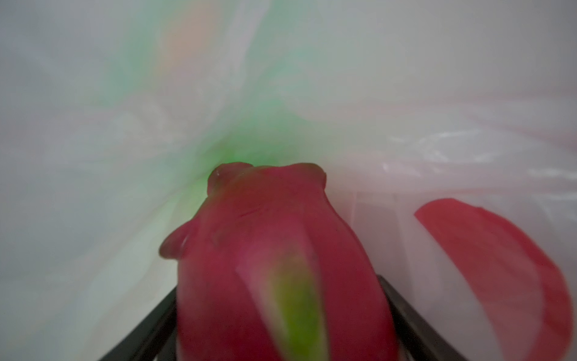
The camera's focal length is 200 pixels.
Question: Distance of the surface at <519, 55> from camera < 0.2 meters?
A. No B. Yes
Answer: B

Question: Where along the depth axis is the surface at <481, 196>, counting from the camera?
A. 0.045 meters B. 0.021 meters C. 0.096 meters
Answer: C

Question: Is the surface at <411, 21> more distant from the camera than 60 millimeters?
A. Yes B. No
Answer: A

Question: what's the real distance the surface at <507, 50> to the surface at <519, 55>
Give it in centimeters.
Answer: 0.6 centimeters

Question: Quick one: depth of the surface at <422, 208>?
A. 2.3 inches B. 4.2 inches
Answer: B

